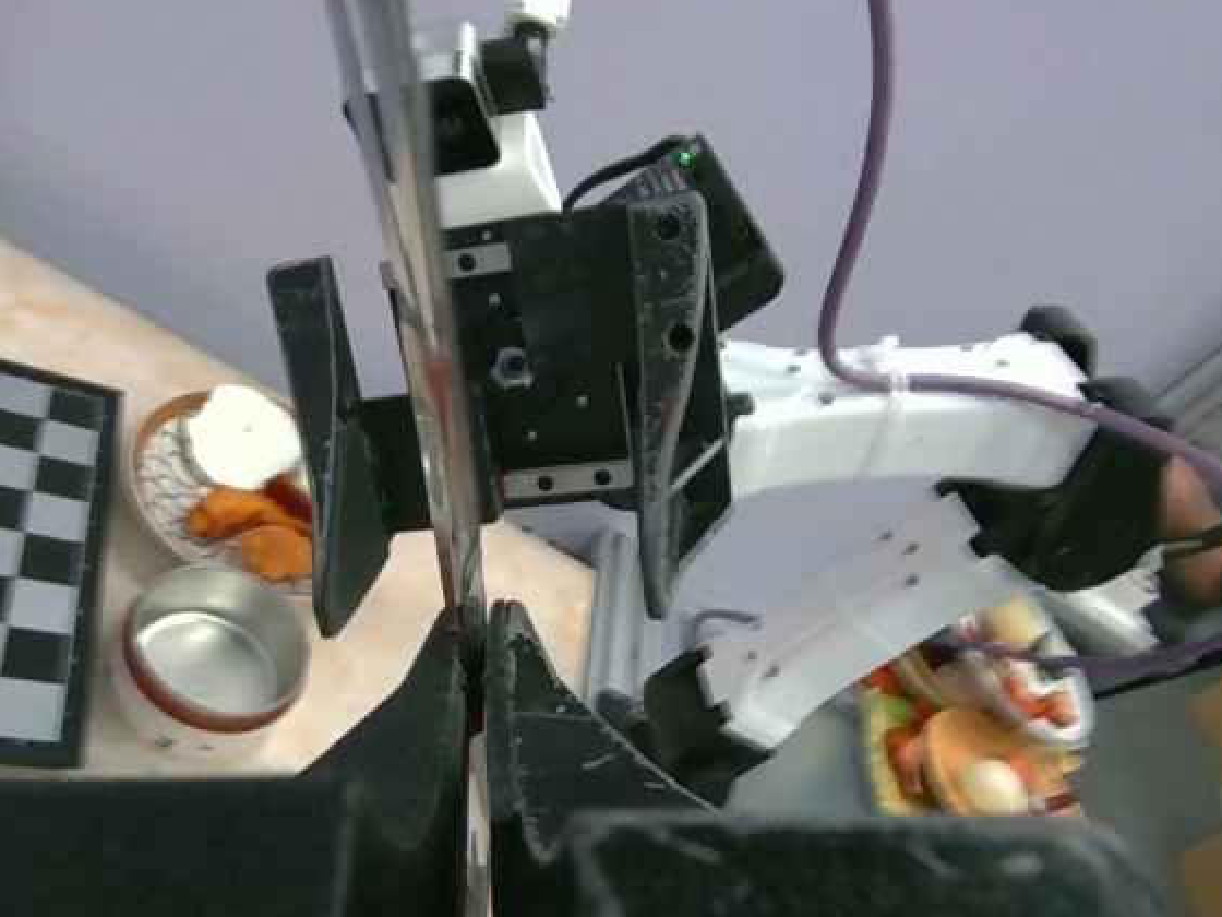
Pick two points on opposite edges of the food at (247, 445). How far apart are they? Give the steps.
Physical size ≈ 8.1 cm
Endpoints: (201, 406), (281, 473)
Size in the image = √((281 − 201)² + (473 − 406)²) = 104 px
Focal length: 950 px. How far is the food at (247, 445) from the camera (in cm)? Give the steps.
Distance = focal length × physical size ÷ size in the image = 950 × 8.1 ÷ 104 = 74.0 cm
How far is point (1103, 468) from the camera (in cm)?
44.5
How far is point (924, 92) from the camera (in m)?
0.679
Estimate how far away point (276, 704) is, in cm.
56.3
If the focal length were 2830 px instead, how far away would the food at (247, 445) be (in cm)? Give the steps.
Distance = focal length × physical size ÷ size in the image = 2830 × 8.1 ÷ 104 = 220.4 cm
